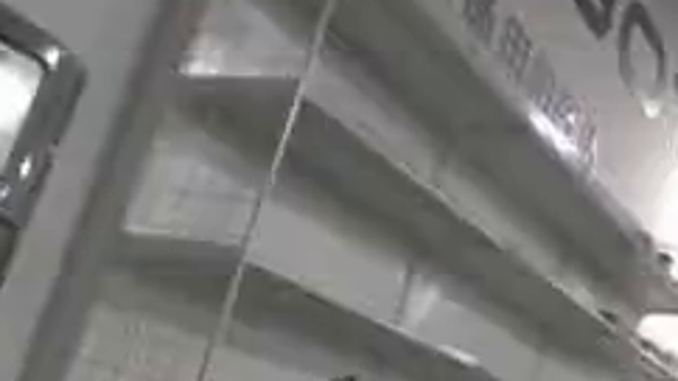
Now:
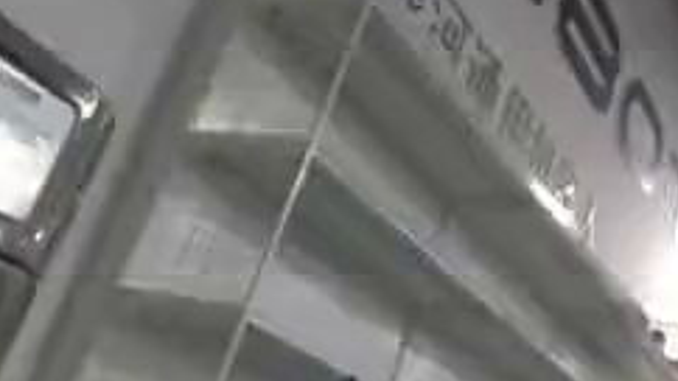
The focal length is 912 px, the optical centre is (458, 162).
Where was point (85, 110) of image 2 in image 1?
[52, 66]
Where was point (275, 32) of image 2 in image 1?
out of view
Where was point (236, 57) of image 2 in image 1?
out of view
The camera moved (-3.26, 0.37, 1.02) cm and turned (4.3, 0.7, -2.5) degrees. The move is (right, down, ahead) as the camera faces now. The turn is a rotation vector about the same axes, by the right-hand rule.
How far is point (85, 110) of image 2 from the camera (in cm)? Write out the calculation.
Same point in image 1: (52, 66)
Lens distortion: small
With the camera's turn undone = (52, 66) rotated by (-4.3, -0.7, 2.5) degrees = (44, 117)
Shift in x = 44 - 85 = -41 px
Pixels from centre = 44 - 458 = -414 px
Depth = (focal length * move right - pixels from centre * move ahead) / shift = (912 * (-3.26) - (-414) * 1.02) / (-41) = (-2973.12 - (-422.28)) / (-41) = -2550.84 / (-41) = 62.2 cm
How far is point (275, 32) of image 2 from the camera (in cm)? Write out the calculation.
Same point in image 1: out of view, so can't triangulate
Depth: about 172.2 cm
